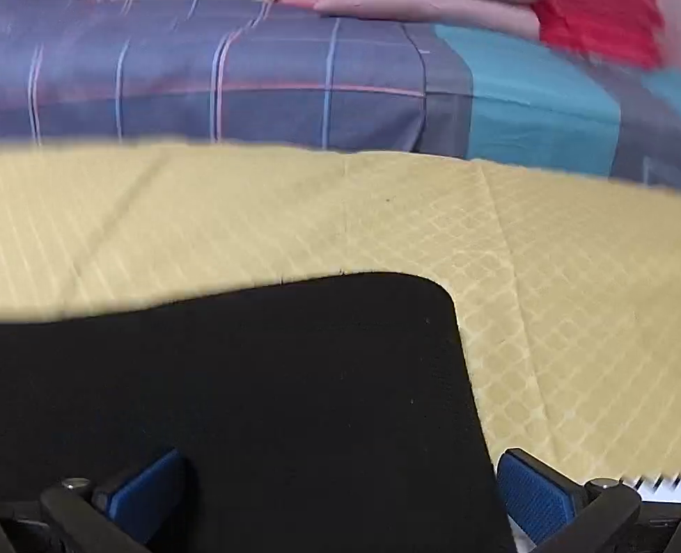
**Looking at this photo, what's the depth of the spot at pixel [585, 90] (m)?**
0.753m

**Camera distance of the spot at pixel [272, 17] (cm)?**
93.9cm

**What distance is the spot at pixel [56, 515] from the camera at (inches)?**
2.8in

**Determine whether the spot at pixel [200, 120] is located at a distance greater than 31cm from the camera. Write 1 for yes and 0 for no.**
1

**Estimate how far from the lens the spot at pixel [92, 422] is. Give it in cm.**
14.6cm

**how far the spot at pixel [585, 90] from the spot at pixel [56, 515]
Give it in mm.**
888mm

